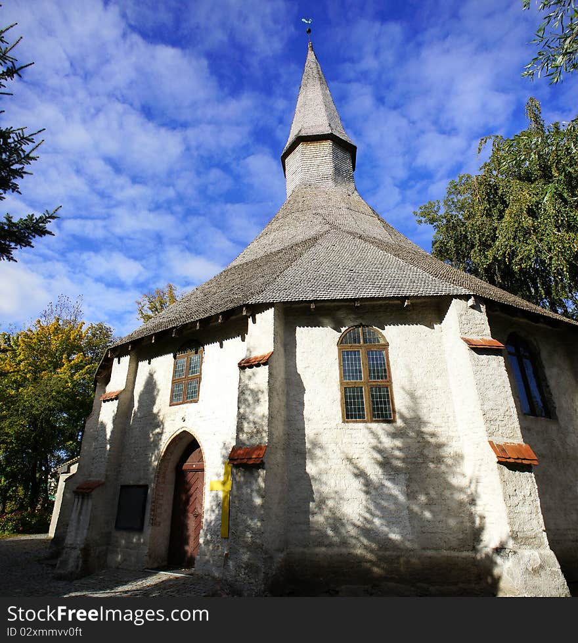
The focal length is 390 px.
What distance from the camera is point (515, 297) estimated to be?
37.9ft

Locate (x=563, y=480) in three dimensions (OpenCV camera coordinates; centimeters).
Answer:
(641, 371, 913)

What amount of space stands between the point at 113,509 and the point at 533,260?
17.0 meters

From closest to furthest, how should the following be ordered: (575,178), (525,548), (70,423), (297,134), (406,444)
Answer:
(525,548), (406,444), (575,178), (297,134), (70,423)

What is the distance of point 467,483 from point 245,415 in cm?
471

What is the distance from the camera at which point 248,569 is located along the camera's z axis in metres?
6.84

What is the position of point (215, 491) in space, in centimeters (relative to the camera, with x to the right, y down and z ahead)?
(-167, 388, 895)

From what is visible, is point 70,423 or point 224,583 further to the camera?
point 70,423

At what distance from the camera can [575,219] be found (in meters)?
13.8

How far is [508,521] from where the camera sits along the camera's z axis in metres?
6.95

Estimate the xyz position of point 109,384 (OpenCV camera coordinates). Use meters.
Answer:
(-5.70, 2.01, 12.44)

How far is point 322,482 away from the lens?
8.15 metres

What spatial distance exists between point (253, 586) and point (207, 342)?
5.88 m

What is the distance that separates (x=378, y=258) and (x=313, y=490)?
6092mm

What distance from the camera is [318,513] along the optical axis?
7.93 m

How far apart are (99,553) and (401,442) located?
26.9ft

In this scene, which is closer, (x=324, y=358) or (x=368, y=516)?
(x=368, y=516)

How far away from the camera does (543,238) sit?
572 inches

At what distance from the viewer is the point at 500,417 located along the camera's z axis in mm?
7914

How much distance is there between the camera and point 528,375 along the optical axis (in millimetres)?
10367

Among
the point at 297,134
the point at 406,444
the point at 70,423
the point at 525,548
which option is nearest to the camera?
the point at 525,548

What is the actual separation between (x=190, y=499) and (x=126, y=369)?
4.43 meters

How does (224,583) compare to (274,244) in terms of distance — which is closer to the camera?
(224,583)
